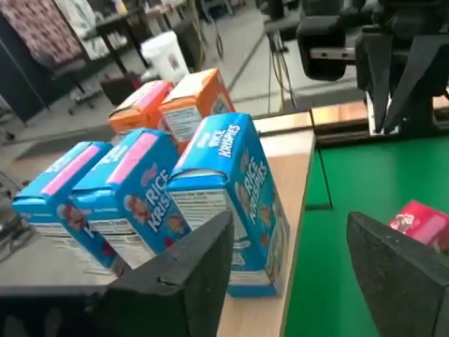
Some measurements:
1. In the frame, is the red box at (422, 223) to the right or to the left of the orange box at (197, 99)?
right
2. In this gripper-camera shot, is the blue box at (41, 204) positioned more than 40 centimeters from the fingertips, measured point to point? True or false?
False.
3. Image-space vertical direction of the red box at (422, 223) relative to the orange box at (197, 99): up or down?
down
